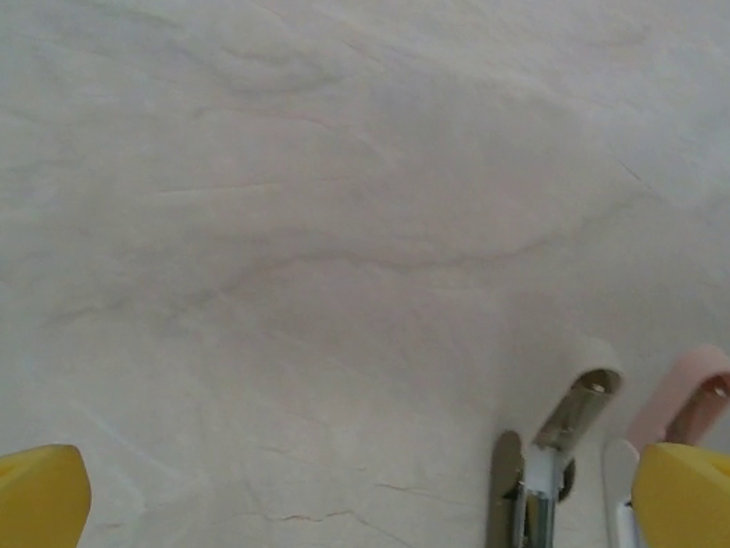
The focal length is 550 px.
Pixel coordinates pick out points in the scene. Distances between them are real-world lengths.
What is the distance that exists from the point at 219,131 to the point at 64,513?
23.6 cm

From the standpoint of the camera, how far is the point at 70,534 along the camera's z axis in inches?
3.46

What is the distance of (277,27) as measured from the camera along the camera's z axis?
32.7 cm

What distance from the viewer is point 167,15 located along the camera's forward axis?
31.4 cm

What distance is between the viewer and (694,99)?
37.6 cm

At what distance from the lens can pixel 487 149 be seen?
0.32m

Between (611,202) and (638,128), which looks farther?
(638,128)

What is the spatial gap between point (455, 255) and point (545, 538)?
138mm

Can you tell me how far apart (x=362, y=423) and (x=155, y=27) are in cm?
24.9

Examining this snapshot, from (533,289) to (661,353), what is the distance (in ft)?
0.25

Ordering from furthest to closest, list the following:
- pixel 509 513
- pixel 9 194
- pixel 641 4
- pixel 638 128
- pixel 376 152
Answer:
pixel 641 4 > pixel 638 128 > pixel 376 152 > pixel 9 194 > pixel 509 513

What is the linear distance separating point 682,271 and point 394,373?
185 mm

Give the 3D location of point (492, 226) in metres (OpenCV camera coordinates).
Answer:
(0.070, -0.026, 0.301)

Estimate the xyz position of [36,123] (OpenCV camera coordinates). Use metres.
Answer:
(-0.166, -0.076, 0.271)

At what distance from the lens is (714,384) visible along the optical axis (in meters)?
0.22

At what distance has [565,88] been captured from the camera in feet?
1.16

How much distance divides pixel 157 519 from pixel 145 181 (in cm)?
15.6

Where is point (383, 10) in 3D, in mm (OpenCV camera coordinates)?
(12, -171, 350)

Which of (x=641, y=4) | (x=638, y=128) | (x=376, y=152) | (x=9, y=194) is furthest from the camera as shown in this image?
(x=641, y=4)

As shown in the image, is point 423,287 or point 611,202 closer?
point 423,287

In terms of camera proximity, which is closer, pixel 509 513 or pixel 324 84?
pixel 509 513

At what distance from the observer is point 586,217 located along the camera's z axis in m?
0.32

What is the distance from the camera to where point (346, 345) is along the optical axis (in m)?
0.26
